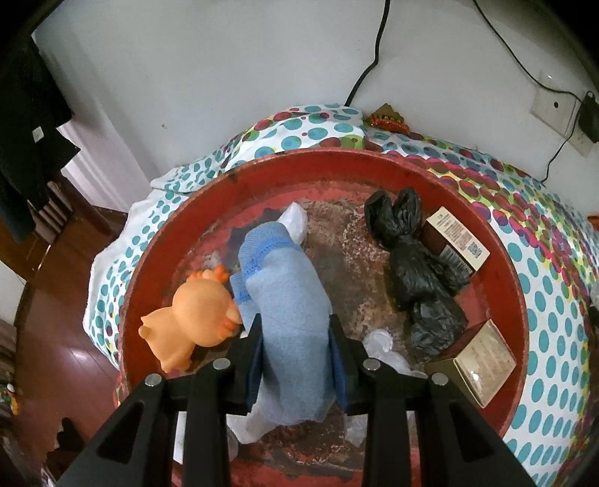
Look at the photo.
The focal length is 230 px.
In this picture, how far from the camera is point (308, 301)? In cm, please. ~10.0 cm
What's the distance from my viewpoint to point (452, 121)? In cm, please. ~24.1 cm
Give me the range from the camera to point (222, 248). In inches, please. ~8.3 in
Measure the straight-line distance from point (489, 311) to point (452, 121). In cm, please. ~28.0 cm
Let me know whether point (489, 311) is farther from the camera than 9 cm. yes
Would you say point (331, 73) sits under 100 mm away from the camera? no
